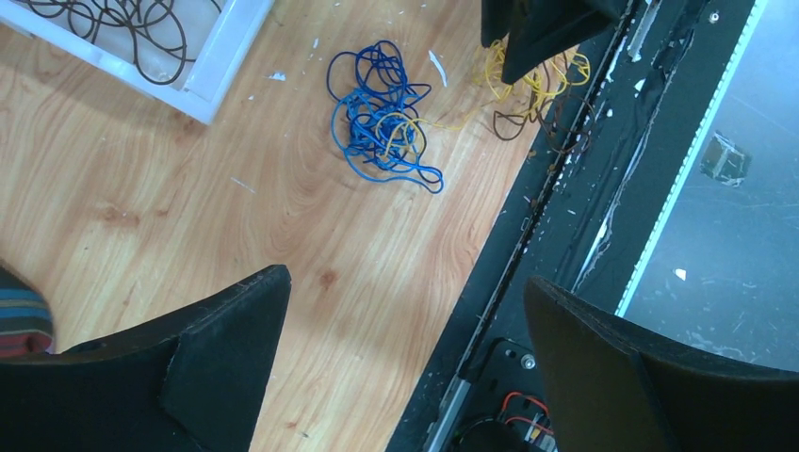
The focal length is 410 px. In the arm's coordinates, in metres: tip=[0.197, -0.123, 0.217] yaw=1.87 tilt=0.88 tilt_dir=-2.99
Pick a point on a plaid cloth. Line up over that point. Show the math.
Plaid cloth: at (25, 320)
Spot straight below the gripper: (366, 248)
Offset right in the image ≈ -0.246 m
Offset up in the image ≈ -0.053 m
Image right, in the arm's axes = (cos(yaw), sin(yaw)) = (cos(1.87), sin(1.87)) = (-0.295, 0.956)
Image up, in the arm's axes = (-sin(yaw), cos(yaw)) = (-0.956, -0.295)
Move = offset right × image right + offset up × image up = -0.246 × (-0.295, 0.956) + (-0.053) × (-0.956, -0.295) = (0.123, -0.220) m
Target = tip + move = (0.197, -0.123) + (0.123, -0.220) = (0.320, -0.343) m
Distance to move = √(0.123² + (-0.220)²) = 0.252 m
Lined up before moving (within 0.02 m)? 0.252 ≥ 0.02, so no
